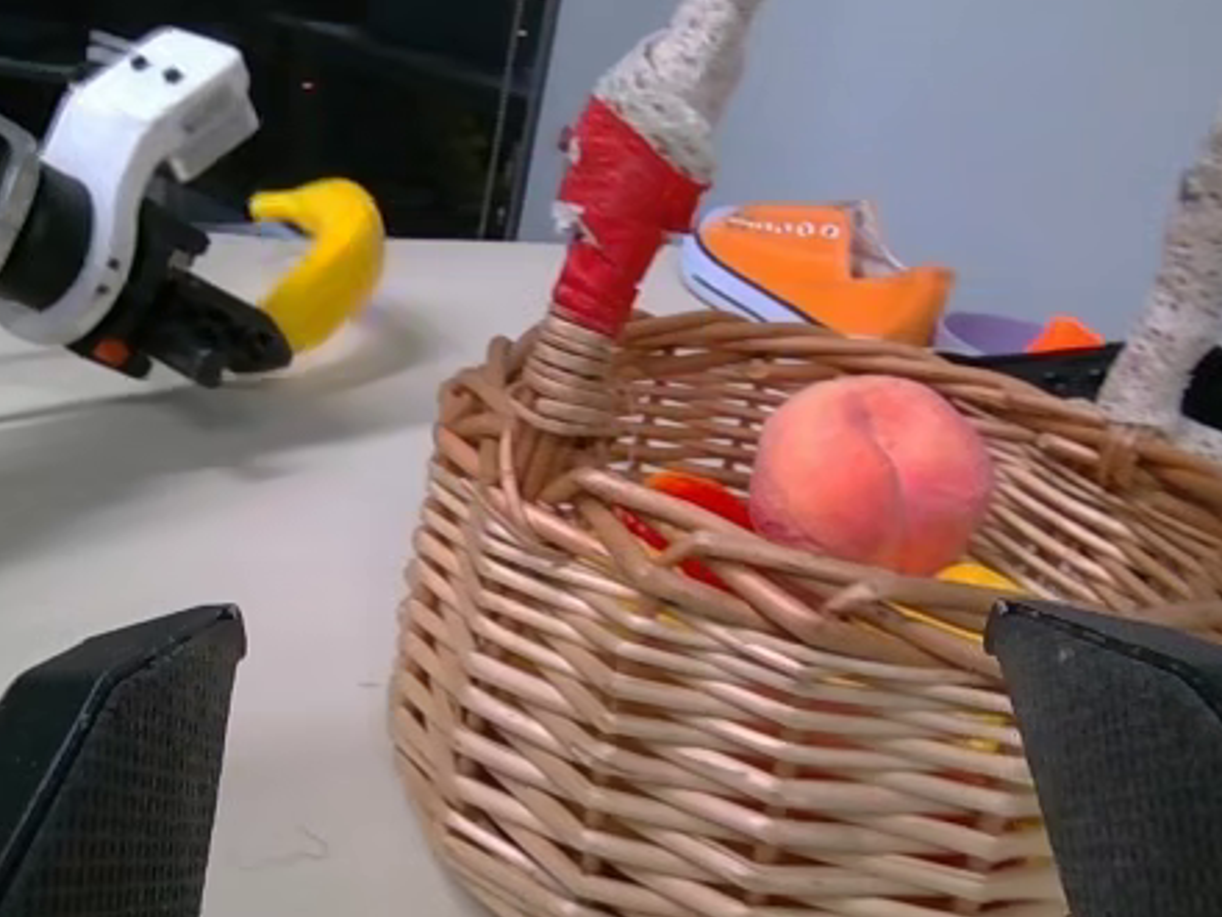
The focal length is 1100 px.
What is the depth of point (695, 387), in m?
0.311
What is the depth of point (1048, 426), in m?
0.303
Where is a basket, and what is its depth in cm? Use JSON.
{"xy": [740, 793], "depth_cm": 17.7}
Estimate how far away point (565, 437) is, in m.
0.190
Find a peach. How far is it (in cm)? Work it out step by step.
Pixel: (876, 473)
Opposite edges: (762, 444), (990, 495)
Size in the image = √((990 − 762)² + (495 − 444)²) = 234 px
Physical size ≈ 5.8 cm
Distance from the camera = focal length × physical size ÷ size in the image = 1100 × 5.8 ÷ 234 = 27.3 cm
